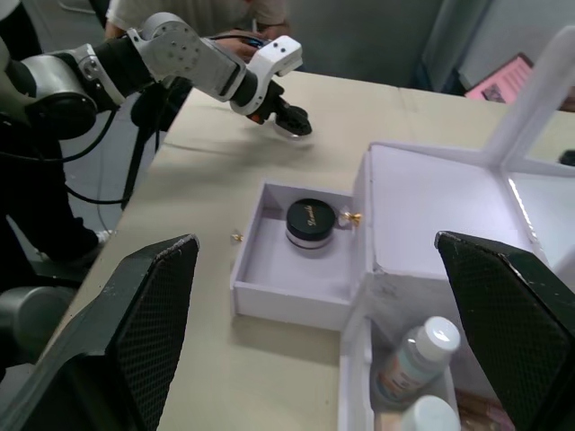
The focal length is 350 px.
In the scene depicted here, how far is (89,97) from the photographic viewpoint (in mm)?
358

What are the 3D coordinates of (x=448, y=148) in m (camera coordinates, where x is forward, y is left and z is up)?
(0.349, -0.160, 0.063)

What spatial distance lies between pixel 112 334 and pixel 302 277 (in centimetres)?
31.4

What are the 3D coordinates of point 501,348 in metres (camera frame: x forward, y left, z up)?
(0.075, -0.046, -0.030)

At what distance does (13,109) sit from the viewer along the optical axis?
324mm

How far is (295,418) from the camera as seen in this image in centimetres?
28.0

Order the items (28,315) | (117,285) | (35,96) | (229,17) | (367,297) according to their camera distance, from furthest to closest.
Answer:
(229,17) > (28,315) > (35,96) > (367,297) > (117,285)

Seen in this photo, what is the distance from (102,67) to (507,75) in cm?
120.4

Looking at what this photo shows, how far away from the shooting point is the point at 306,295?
0.976 feet

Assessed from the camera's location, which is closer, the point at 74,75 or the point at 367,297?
the point at 367,297

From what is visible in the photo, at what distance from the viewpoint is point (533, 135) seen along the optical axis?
12.62 inches

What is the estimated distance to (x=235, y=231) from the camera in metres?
0.407

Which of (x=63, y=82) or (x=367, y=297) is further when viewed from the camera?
(x=63, y=82)

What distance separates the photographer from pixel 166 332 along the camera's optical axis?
0.076 meters

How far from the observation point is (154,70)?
1.240 ft

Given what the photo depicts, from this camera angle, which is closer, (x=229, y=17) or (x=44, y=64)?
(x=44, y=64)

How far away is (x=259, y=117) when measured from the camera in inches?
19.66

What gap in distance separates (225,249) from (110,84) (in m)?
0.213

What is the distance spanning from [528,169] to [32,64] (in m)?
0.498

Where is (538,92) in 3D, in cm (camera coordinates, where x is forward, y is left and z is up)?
(29.0, -20.9, 10.0)

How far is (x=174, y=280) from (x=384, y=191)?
25.1cm

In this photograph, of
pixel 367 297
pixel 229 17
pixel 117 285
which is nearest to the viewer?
pixel 117 285

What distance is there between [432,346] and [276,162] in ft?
1.115
